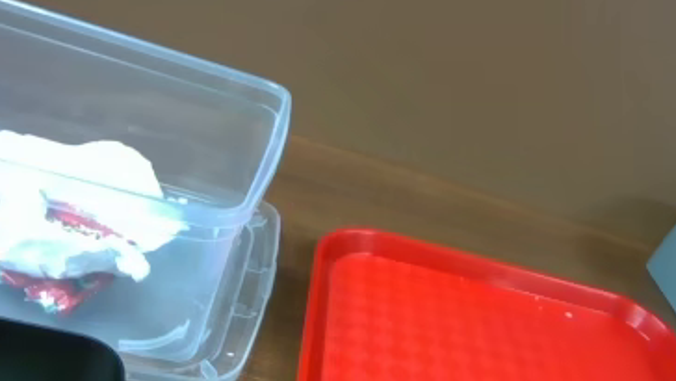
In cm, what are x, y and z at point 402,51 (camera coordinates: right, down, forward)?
(6.2, -13.0, 57.5)

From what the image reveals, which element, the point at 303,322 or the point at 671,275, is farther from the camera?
the point at 671,275

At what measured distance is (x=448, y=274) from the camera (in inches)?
18.20

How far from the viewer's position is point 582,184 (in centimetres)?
61.8

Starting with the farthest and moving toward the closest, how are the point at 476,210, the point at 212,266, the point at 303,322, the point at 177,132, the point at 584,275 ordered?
the point at 476,210 > the point at 584,275 > the point at 177,132 > the point at 303,322 > the point at 212,266

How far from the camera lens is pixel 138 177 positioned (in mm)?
395

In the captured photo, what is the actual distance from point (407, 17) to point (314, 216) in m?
0.209

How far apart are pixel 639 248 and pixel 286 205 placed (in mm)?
396

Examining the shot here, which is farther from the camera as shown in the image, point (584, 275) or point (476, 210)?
point (476, 210)

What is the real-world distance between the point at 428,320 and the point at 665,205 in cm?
37.7

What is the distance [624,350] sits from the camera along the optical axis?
0.433 m

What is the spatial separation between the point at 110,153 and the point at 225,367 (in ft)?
0.550

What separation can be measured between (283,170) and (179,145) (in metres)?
0.125

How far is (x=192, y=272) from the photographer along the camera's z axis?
0.971ft

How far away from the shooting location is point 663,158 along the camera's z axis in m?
0.599

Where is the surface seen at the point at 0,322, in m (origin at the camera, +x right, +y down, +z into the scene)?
(-0.134, 0.054, 0.260)

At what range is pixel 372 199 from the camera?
1.774 ft

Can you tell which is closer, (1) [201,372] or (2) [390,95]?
(1) [201,372]

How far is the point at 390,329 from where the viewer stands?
0.385 meters

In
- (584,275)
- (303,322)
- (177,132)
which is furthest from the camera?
(584,275)

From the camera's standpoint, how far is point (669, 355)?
0.431 metres

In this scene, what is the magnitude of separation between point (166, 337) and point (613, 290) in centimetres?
39.5

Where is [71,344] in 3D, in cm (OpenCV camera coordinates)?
(-10.9, 6.4, 26.1)
